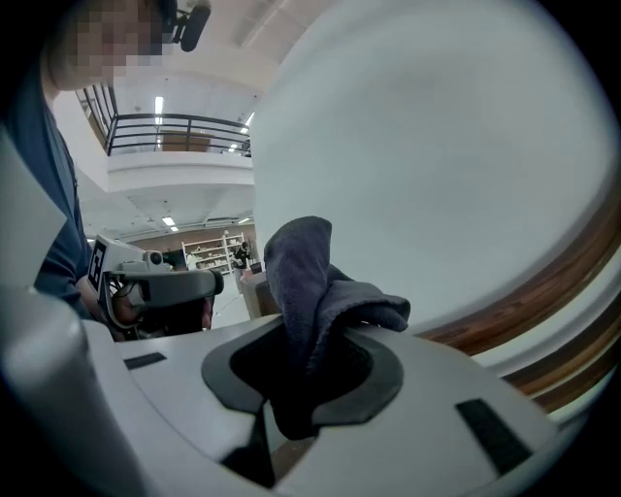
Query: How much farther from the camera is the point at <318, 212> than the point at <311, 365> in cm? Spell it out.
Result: Thirty-four centimetres.
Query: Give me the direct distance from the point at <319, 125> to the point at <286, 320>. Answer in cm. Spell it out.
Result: Forty-nine centimetres.
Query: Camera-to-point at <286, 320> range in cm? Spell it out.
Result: Nine centimetres.
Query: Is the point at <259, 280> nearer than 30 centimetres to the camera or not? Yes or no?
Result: No.
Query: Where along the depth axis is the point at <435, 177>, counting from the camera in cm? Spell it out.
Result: Twenty-two centimetres.
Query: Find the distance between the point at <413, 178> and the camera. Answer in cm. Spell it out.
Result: Twenty-five centimetres.
